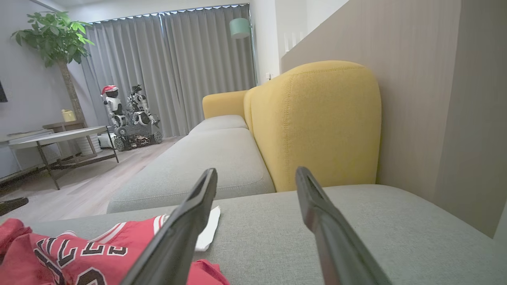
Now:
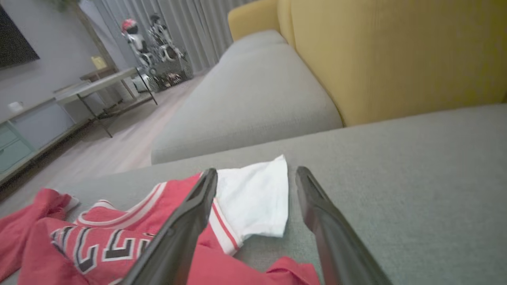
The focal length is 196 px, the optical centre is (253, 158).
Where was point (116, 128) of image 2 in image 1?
[66, 180]
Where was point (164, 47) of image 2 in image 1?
[139, 113]
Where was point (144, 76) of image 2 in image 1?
[112, 134]
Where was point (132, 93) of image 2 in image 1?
[94, 148]
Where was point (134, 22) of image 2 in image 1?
[116, 88]
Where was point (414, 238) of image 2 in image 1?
[280, 251]
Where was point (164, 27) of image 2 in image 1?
[143, 97]
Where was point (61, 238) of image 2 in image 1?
[47, 244]
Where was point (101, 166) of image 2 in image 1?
[38, 219]
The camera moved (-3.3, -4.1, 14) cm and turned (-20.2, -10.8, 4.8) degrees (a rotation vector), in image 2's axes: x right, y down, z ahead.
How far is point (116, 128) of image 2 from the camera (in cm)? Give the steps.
Same point in image 1: (66, 180)
Lens distortion: too large to triangulate
Estimated depth ≈ 206.7 cm
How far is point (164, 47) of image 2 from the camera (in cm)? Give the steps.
Same point in image 1: (139, 113)
Lens distortion: small
Without the rotation = (139, 113) rotated by (20.2, 10.8, -4.8) degrees = (166, 48)
Parallax in x = 166 - 164 = 2 px, too small to triangulate
Estimated depth ≈ 287.3 cm
